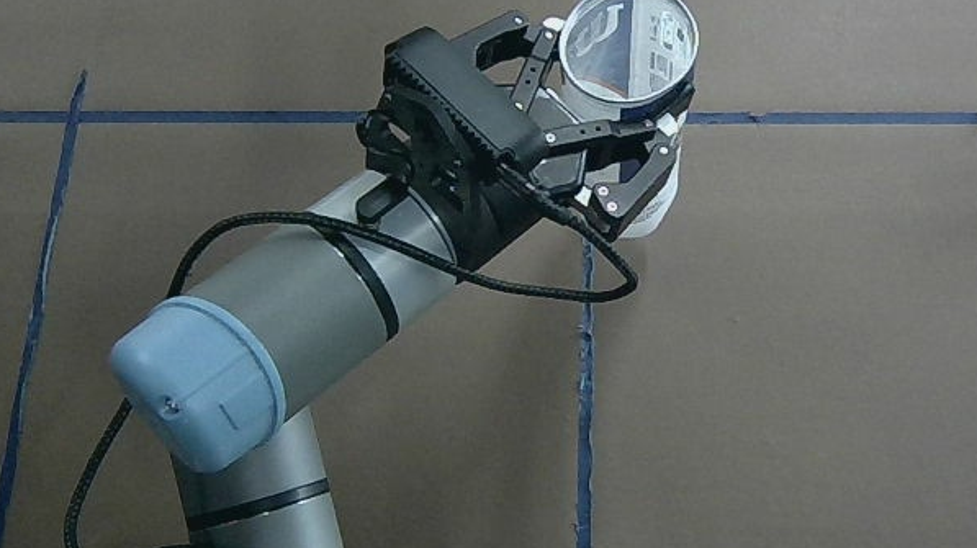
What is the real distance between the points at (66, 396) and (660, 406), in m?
0.424
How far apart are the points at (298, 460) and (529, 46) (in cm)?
25.8
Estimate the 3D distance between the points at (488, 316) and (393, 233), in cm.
30.7
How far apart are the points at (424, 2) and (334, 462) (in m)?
0.377
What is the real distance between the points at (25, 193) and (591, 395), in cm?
45.6
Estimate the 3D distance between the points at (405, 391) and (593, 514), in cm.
16.1
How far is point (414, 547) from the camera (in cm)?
78.3
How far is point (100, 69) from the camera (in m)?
0.903
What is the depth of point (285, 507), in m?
0.591
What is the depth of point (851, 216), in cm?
86.7
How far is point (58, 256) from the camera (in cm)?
85.2
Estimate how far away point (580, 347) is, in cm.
82.9
